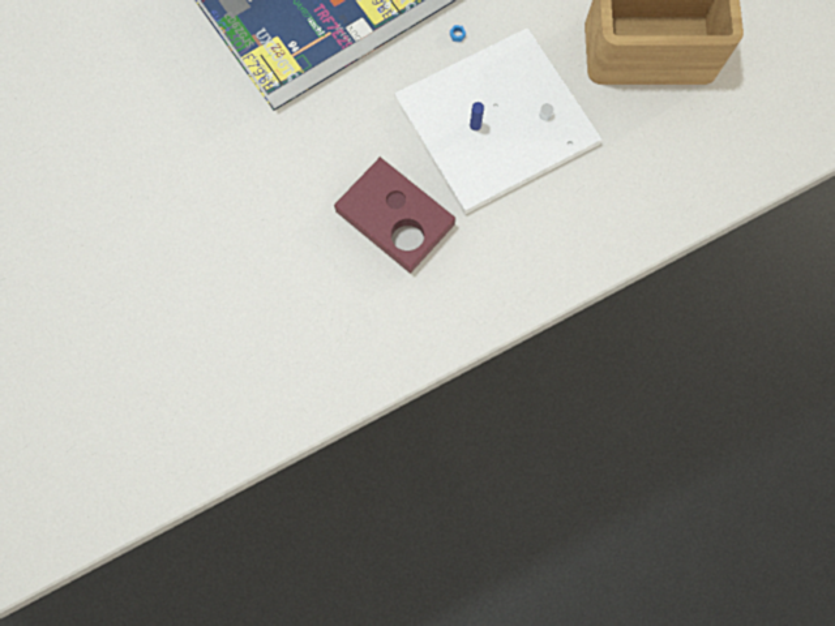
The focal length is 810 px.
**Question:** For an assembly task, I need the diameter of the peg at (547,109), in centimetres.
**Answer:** 1.1 centimeters

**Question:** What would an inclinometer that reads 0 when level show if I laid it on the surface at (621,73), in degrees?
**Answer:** 90°

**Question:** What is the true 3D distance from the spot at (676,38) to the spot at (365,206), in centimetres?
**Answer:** 28.1 centimeters

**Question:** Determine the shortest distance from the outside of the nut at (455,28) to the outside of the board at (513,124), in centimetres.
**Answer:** 2.0 centimeters

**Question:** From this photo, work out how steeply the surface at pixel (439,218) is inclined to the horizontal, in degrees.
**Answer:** 0°

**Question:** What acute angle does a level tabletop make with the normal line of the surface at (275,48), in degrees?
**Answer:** 90°

